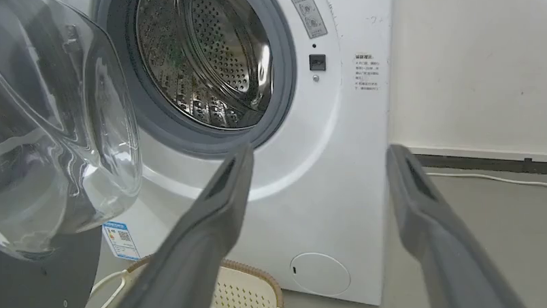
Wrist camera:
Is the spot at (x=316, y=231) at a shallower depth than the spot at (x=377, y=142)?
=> no
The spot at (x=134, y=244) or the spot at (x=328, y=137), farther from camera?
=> The spot at (x=134, y=244) is further.
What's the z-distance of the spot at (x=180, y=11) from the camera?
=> Depth: 66.6 cm.
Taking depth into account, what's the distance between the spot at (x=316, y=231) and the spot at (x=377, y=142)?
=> I'd say 20.1 cm.
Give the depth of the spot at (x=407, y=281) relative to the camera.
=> Somewhere near 68.0 cm.
